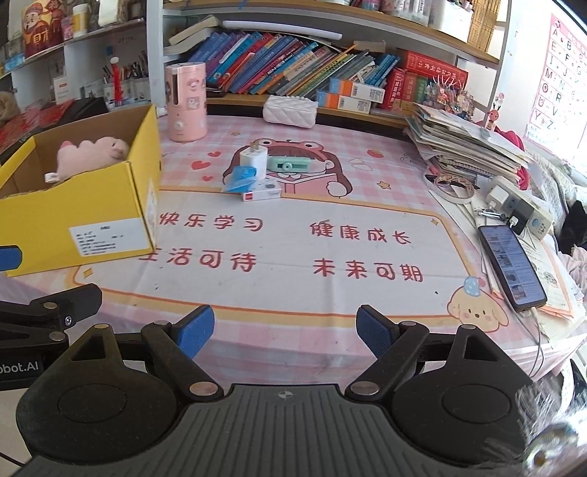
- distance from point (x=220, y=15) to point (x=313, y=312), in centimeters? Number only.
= 80.5
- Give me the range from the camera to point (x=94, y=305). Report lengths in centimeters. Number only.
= 12.5
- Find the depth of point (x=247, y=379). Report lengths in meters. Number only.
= 0.228
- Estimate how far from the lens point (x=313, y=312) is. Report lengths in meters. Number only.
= 0.257
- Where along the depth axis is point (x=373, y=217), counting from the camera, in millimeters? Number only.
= 376
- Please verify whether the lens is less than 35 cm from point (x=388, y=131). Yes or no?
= No.
